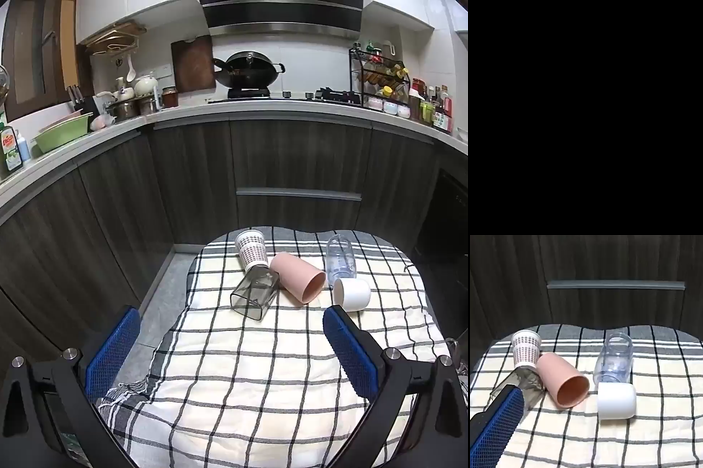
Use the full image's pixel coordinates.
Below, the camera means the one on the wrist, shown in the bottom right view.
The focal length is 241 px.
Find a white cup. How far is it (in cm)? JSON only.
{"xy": [617, 401], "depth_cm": 38.9}
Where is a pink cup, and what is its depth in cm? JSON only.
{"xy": [564, 380], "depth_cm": 40.8}
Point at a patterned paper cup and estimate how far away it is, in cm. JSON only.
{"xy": [526, 350], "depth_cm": 49.4}
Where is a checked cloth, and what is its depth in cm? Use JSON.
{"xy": [614, 461], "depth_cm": 34.9}
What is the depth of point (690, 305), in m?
1.03
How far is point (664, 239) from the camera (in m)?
0.88
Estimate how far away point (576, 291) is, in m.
1.03
